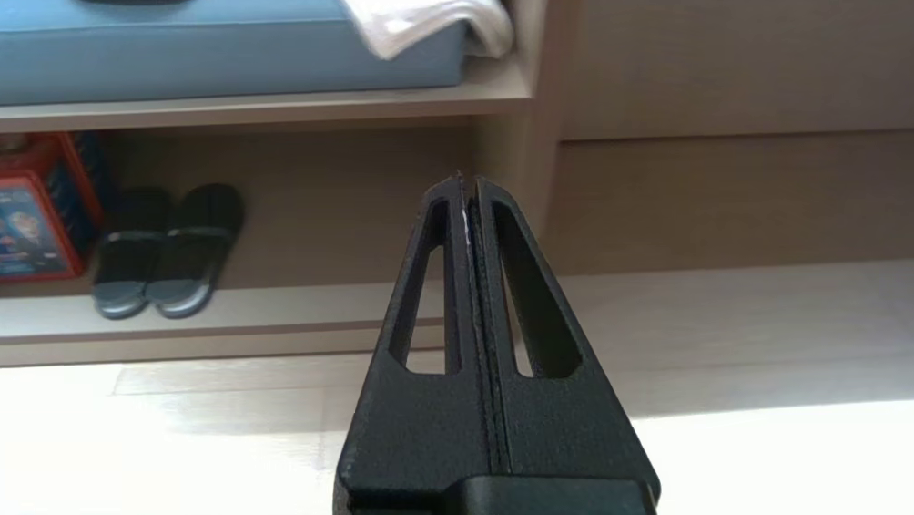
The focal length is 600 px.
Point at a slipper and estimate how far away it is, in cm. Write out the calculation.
Position in the image: (208, 212)
Edge pixels: (166, 237), (224, 263)
Size in pixels = √((224 - 166)² + (263 - 237)²) = 64 px
True size ≈ 10.1 cm
Distance = focal length × true size / size in pixels = 600 × 10.1 / 64 = 94.7 cm
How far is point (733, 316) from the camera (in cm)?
93.7
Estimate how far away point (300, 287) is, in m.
0.90
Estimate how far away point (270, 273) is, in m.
0.92
